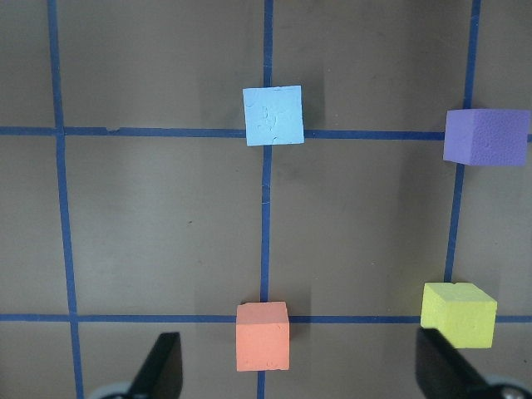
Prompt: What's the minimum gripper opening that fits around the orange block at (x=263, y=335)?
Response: Best guess: 6.2 cm.

